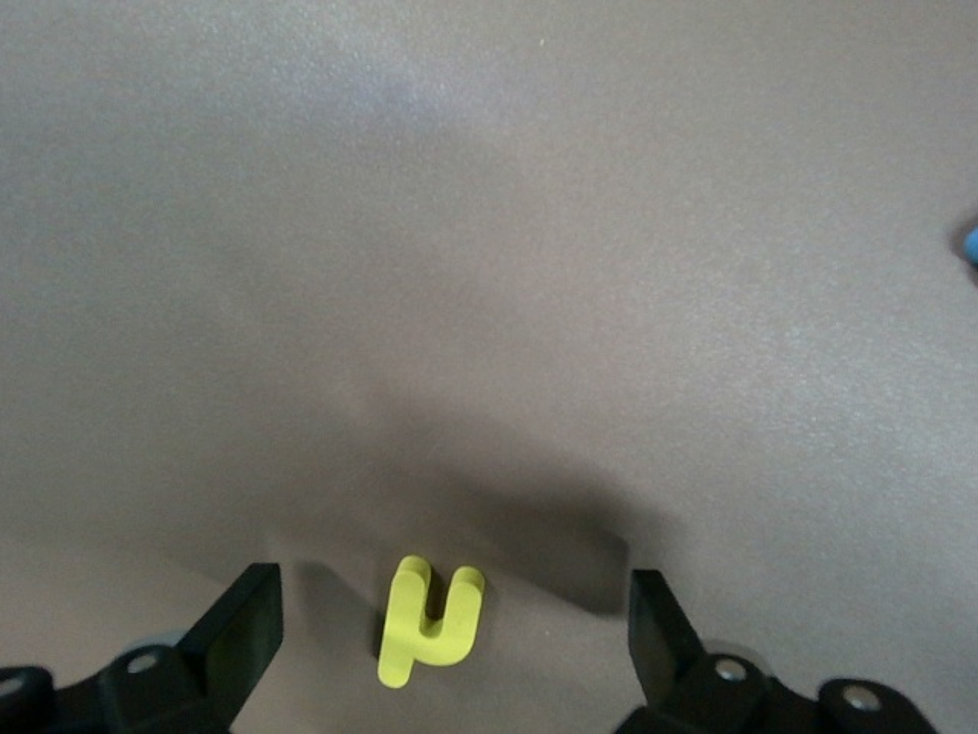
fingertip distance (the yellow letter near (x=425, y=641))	21 millimeters
